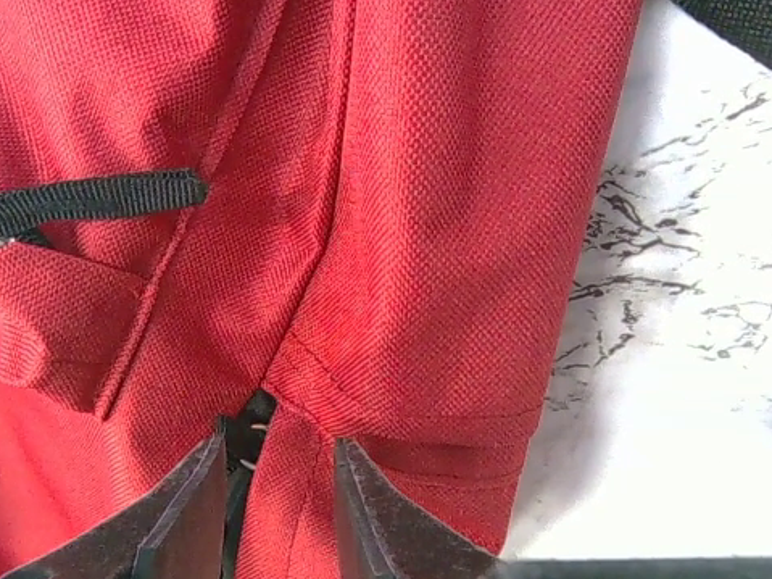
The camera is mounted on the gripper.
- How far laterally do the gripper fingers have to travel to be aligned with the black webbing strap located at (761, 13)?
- 0.093 metres to the right.
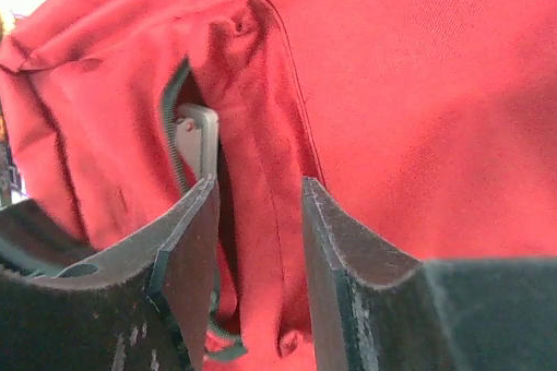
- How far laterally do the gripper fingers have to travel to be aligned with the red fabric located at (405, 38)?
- 0.071 metres to the right.
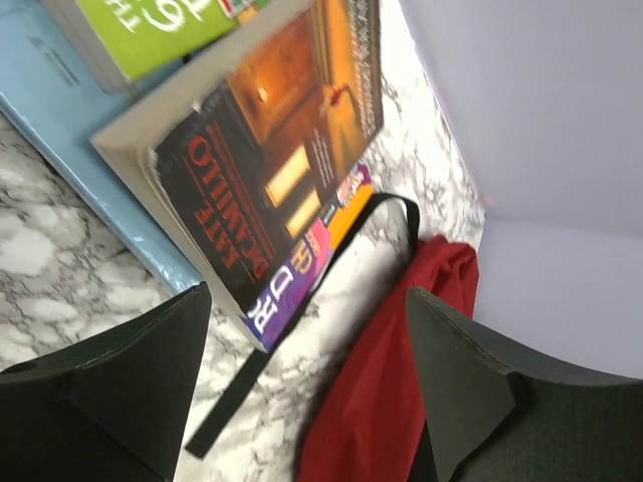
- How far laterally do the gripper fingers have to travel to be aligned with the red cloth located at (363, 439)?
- 0.042 metres to the right.
